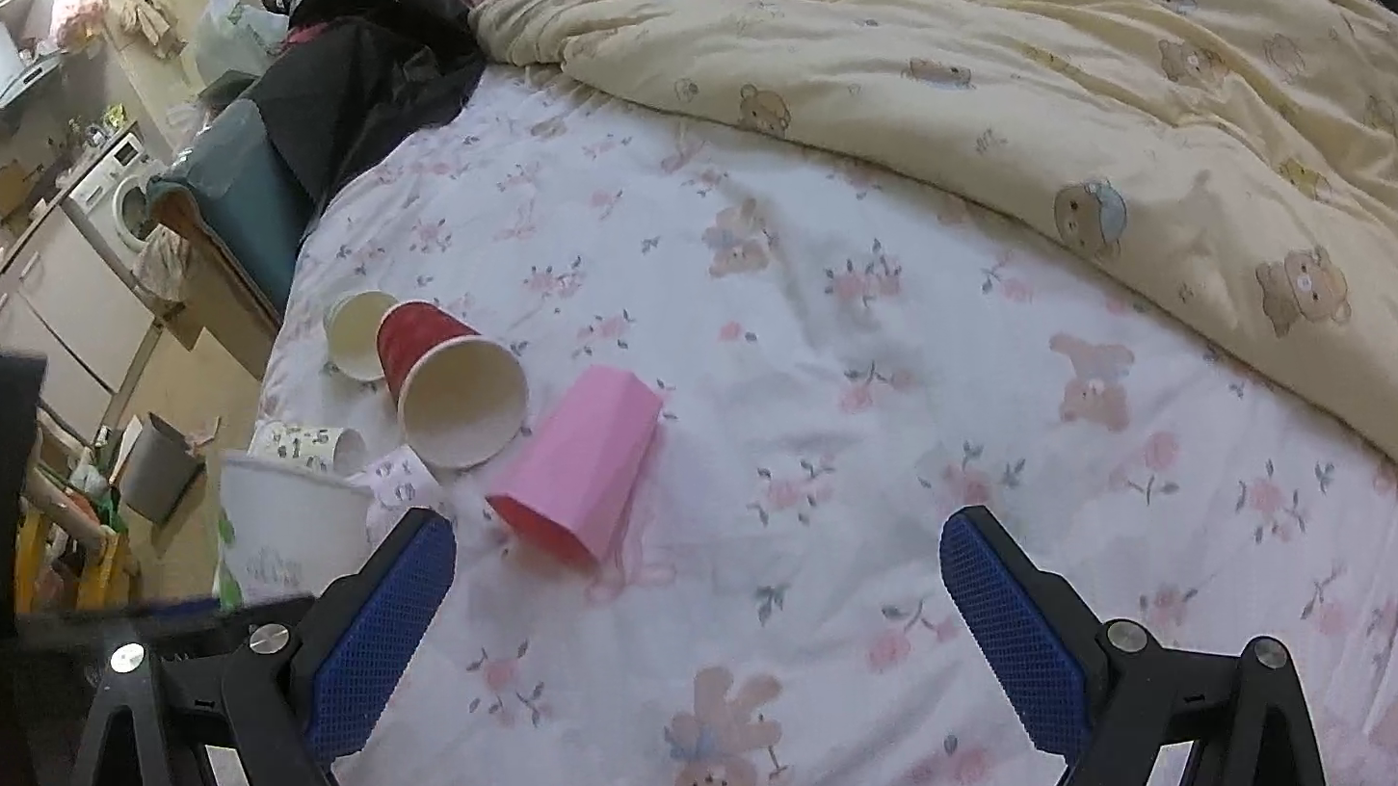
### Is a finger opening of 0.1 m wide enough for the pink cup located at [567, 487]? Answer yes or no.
yes

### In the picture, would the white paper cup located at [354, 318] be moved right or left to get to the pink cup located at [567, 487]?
right

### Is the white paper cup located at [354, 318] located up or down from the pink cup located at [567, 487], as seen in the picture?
up

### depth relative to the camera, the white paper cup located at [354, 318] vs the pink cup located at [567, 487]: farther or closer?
farther

